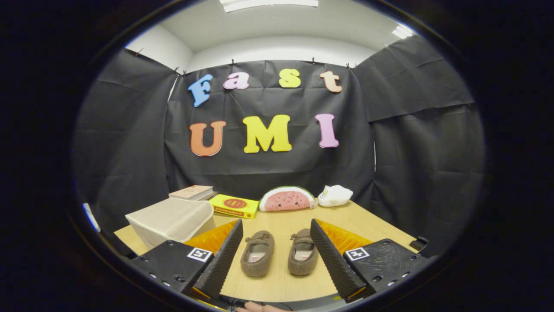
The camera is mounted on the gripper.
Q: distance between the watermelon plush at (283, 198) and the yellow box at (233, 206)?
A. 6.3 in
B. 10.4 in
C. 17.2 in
B
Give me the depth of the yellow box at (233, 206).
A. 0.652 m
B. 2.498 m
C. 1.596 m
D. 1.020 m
A
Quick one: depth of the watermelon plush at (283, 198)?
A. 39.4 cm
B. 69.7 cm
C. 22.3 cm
B
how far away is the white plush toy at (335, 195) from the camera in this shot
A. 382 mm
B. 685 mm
B
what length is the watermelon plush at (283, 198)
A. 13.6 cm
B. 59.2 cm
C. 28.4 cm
C
